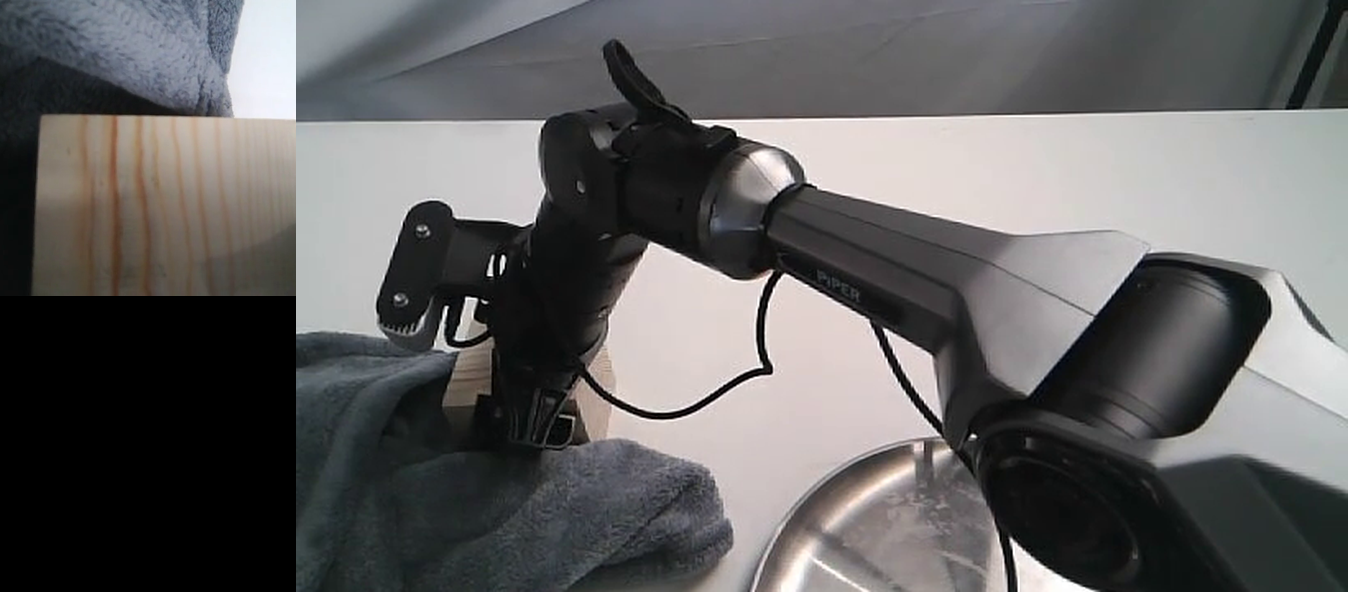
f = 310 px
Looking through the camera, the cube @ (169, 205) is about 87 millimetres away.
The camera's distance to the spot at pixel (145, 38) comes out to 92 millimetres.
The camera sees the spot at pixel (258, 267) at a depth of 91 millimetres.
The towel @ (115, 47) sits 86 millimetres from the camera.
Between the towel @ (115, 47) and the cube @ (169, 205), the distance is 46 millimetres.
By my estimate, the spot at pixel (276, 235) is 94 millimetres from the camera.
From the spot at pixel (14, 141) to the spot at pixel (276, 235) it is 91 millimetres.
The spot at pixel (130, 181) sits 85 millimetres from the camera.
